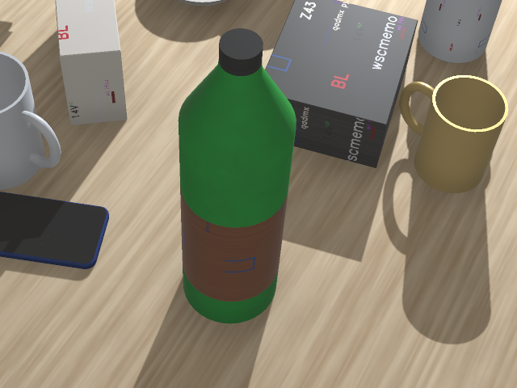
The mug @ x=21, y=128 and the box @ x=342, y=75 are 0.323 m apart.
The bottle @ x=234, y=183 sits 0.691 m from the camera.
The range from the camera to the surface at x=435, y=90 is 0.915 m.
From the viewpoint of this photo, the box @ x=342, y=75 is 0.959 m away.
